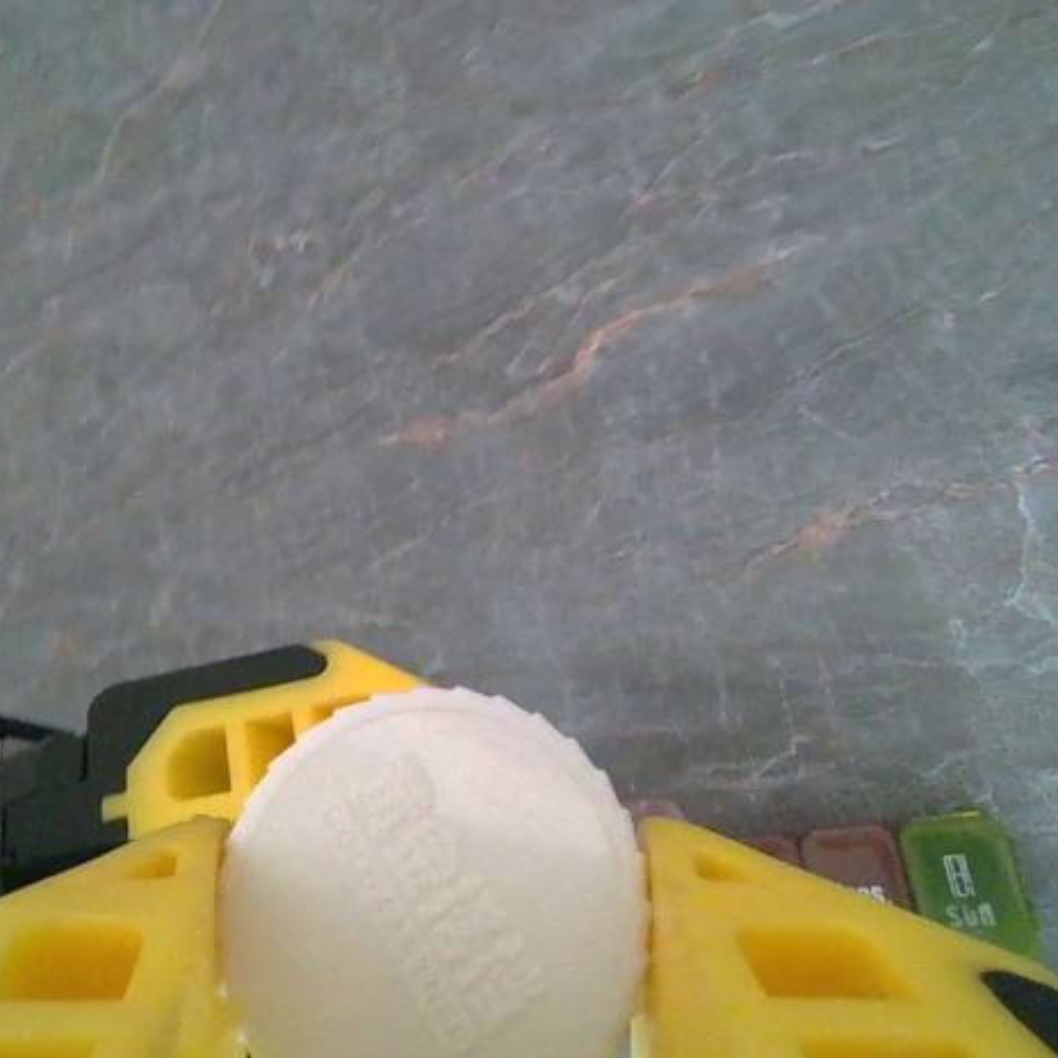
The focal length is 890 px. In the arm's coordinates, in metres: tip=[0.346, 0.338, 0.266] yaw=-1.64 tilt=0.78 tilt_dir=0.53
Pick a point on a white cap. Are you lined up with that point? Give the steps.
White cap: at (436, 890)
Going straight down, the gripper lands at: (446, 875)
Gap right in the picture ≈ 0.005 m
Gap up in the picture ≈ 0.001 m
Picture right, in the arm's axes = (cos(yaw), sin(yaw)) = (cos(-1.64), sin(-1.64)) = (-0.069, -0.998)
Picture up, in the arm's axes = (-sin(yaw), cos(yaw)) = (0.998, -0.069)
Move = gap right × picture right + gap up × picture up = 0.005 × (-0.069, -0.998) + 0.001 × (0.998, -0.069) = (0.001, -0.005) m
Goal = tip + move = (0.346, 0.338) + (0.001, -0.005) = (0.347, 0.333) m
Length of the move = √(0.001² + (-0.005)²) = 0.005 m
Lined up (within 0.02 m)? 0.005 < 0.02, so yes
